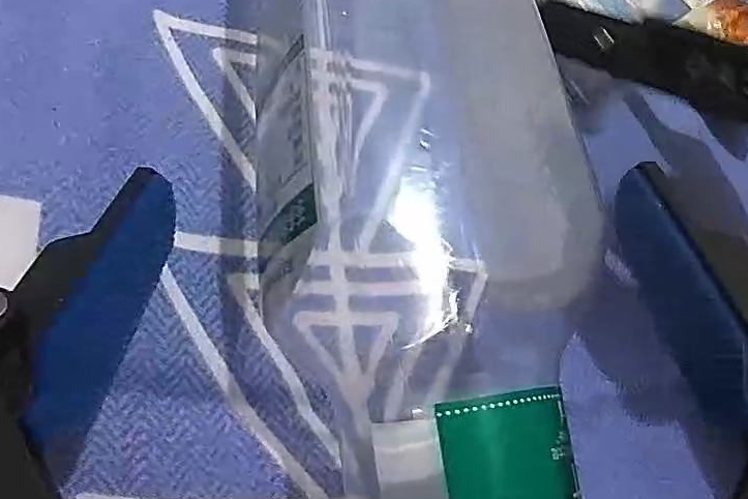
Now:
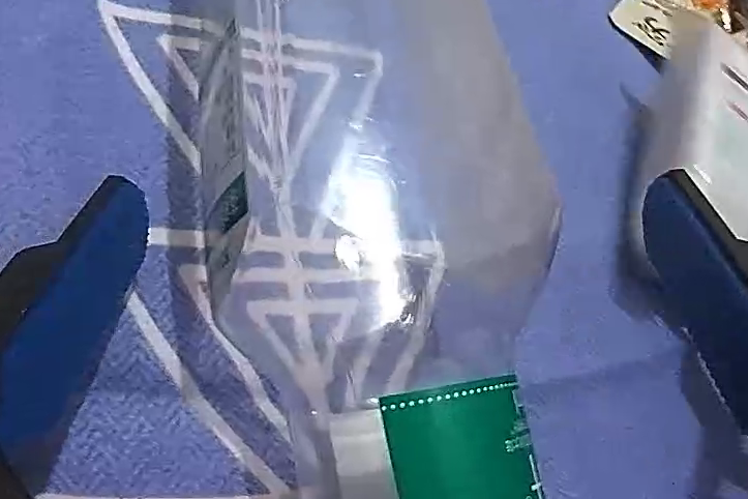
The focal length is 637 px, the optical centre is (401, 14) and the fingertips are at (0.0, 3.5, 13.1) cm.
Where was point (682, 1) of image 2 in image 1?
[714, 34]
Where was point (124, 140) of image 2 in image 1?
[178, 149]
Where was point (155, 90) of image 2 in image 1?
[209, 102]
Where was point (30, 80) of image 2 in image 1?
[84, 86]
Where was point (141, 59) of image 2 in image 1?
[195, 71]
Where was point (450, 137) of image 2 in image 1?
[496, 157]
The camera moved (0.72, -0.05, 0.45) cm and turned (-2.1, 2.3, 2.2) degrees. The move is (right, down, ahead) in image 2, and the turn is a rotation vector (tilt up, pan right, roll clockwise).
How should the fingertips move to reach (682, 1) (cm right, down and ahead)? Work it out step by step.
Same point in image 1: (714, 34)
Lens distortion: too large to triangulate
Estimated depth ≈ 34.1 cm
Right of the camera ≈ 16.2 cm
Down from the camera ≈ -0.7 cm
Offset = (right, down, depth) - fingertips = (16.2, -0.7, 34.1) - (0.0, 3.5, 13.1) = (16.2, -4.2, 21.0) cm
If I closed now, would that point be between the fingertips? no
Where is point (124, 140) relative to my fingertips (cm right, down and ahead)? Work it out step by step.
Same point in image 1: (178, 149)
Lens distortion: too large to triangulate
Estimated depth ≈ 13.8 cm
Right of the camera ≈ -6.5 cm
Down from the camera ≈ 3.0 cm
Offset = (right, down, depth) - fingertips = (-6.5, 3.0, 13.8) - (0.0, 3.5, 13.1) = (-6.5, -0.5, 0.7) cm
If I closed now, would that point be between the fingertips? no
